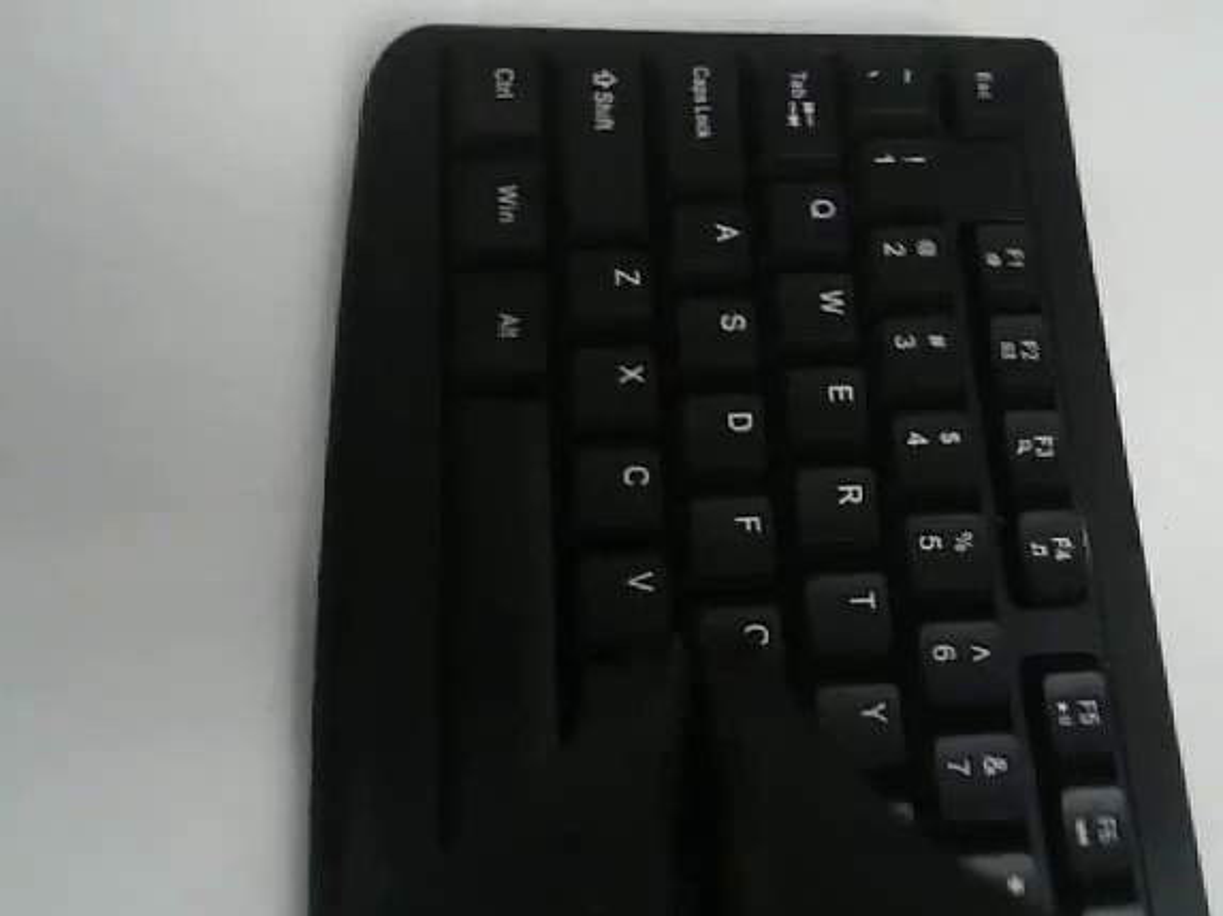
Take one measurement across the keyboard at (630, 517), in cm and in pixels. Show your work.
True size ≈ 14.4 cm
Endpoints: (325, 510), (1136, 530)
Apparent size = √((1136 - 325)² + (530 - 510)²) = 811 px
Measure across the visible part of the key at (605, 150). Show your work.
True size ≈ 1.5 cm
Endpoints: (565, 152), (644, 149)
Apparent size = √((644 - 565)² + (152 - 149)²) = 79 px
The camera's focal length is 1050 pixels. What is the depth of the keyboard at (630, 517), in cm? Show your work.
Distance from the camera = focal length · true size / apparent size = 1050 · 14.4 / 811 = 18.6 cm
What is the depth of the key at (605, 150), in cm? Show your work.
Distance from the camera = focal length · true size / apparent size = 1050 · 1.5 / 79 = 19.9 cm
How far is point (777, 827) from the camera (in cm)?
7.5
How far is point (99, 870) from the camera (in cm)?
16.8
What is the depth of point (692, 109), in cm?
20.1
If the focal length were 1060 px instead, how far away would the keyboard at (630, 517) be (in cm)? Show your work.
Distance from the camera = focal length · true size / apparent size = 1060 · 14.4 / 811 = 18.8 cm
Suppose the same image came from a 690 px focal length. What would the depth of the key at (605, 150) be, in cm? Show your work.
Distance from the camera = focal length · true size / apparent size = 690 · 1.5 / 79 = 13.1 cm
